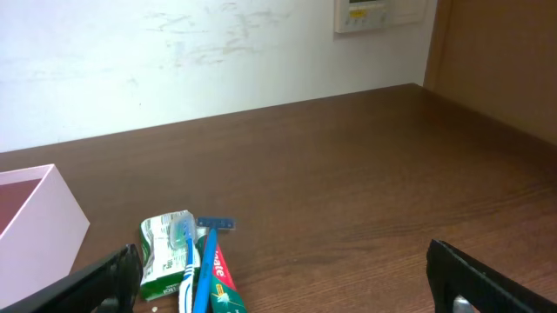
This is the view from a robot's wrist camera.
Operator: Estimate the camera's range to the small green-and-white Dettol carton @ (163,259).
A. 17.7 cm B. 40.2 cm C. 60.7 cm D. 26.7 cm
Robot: D. 26.7 cm
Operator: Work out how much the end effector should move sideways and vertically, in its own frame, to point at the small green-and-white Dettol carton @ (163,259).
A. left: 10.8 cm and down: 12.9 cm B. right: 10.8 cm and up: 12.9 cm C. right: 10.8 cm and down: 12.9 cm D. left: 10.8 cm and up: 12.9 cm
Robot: A. left: 10.8 cm and down: 12.9 cm
